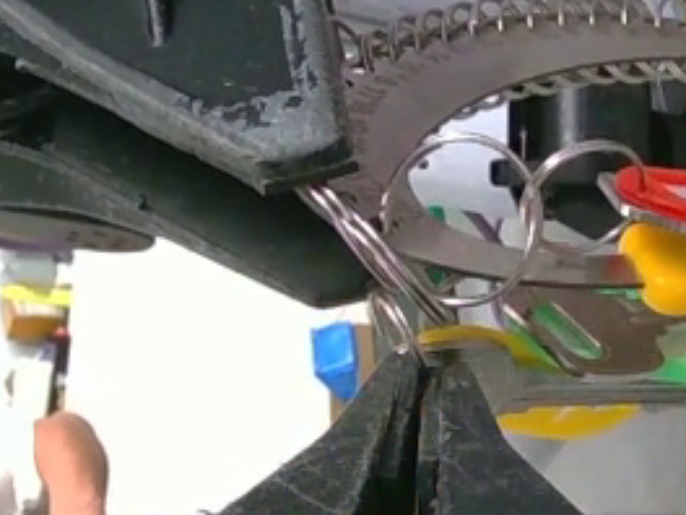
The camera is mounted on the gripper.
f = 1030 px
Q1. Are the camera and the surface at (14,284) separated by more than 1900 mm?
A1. yes

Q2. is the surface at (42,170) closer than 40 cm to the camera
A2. yes

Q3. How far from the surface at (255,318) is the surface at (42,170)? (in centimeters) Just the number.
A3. 280.0

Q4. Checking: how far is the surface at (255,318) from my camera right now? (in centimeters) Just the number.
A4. 298.5

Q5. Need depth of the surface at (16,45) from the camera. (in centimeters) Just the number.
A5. 16.0

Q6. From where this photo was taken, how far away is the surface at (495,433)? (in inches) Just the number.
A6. 4.2

